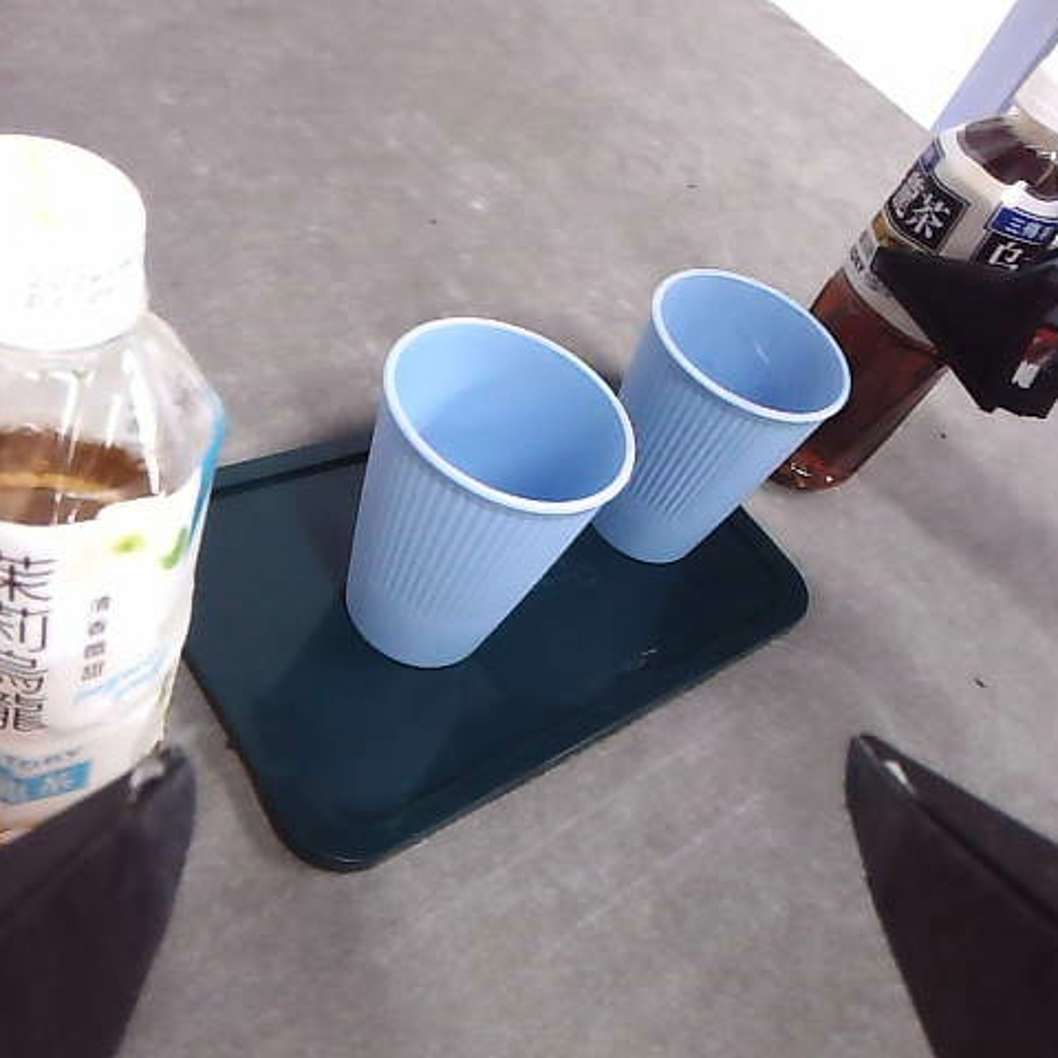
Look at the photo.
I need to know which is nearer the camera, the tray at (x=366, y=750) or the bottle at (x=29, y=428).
The bottle.

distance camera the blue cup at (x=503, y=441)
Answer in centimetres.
About 36.5 centimeters.

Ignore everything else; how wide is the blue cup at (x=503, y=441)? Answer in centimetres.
About 7.3 centimeters.

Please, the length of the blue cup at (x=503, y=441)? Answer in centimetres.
About 11.9 centimeters.

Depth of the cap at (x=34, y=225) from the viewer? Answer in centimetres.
About 14.5 centimeters.

